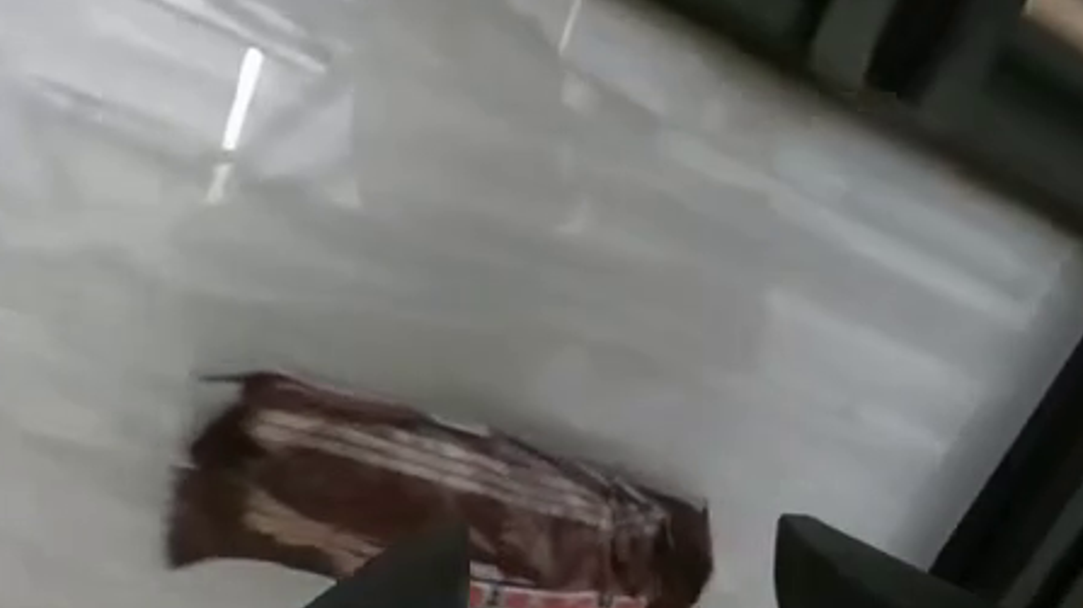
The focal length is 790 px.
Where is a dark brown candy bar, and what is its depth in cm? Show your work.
Location: (330, 471)
Edges: (191, 461), (704, 586)
Apparent size = √((704 − 191)² + (586 − 461)²) = 528 px
Physical size ≈ 9.5 cm
Depth = focal length × physical size / apparent size = 790 × 9.5 / 528 = 14.2 cm
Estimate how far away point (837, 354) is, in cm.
15.0
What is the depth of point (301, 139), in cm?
12.5
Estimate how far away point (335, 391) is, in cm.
13.8
